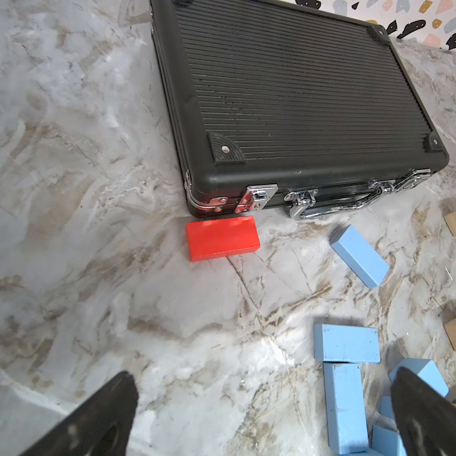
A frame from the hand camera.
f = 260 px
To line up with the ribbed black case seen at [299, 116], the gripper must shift right.
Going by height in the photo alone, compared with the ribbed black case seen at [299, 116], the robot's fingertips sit lower.
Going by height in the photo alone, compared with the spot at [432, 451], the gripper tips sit higher.
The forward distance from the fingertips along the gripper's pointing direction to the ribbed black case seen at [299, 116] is 19 centimeters.
